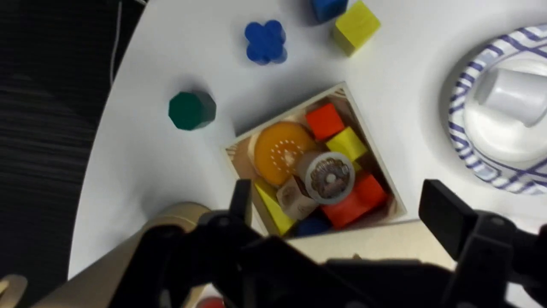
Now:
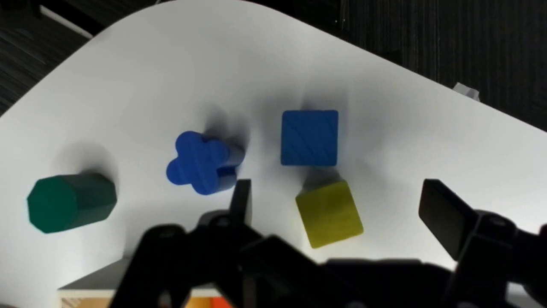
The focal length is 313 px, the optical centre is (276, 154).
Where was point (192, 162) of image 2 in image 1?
[261, 41]
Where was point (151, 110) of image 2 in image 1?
[212, 34]
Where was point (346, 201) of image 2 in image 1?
[365, 12]
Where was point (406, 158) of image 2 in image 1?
out of view
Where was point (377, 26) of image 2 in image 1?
out of view
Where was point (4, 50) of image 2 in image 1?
[17, 98]
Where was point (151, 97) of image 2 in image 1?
[207, 25]
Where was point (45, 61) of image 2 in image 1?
[55, 92]
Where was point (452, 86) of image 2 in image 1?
out of view
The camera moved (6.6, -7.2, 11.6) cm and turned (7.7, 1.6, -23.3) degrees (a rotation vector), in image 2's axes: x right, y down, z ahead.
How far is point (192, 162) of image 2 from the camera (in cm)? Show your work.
In image 1: (261, 41)
Lens distortion: small
Corrected for the turn = (261, 41) rotated by (-7.7, -1.6, 23.3) degrees = (289, 87)
Parallax in x = 289 − 192 = 97 px
Pixels from centre = 289 − 276 = 13 px
Depth = (focal length × move right − pixels from centre × move ahead) ÷ parallax = (313 × 6.6 − 13 × 11.6) ÷ 97 = (2065.8 − 150.8) ÷ 97 = 1915 ÷ 97 = 19.7 cm
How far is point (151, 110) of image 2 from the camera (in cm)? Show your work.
In image 1: (212, 34)
Lens distortion: small
Corrected for the turn = (212, 34) rotated by (-7.7, -1.6, 23.3) degrees = (249, 62)
Parallax in x = 249 − 151 = 98 px
Pixels from centre = 249 − 276 = -27 px
Depth = (focal length × move right − pixels from centre × move ahead) ÷ parallax = (313 × 6.6 − (-27) × 11.6) ÷ 98 = (2065.8 − (-313.2)) ÷ 98 = 2379 ÷ 98 = 24.3 cm
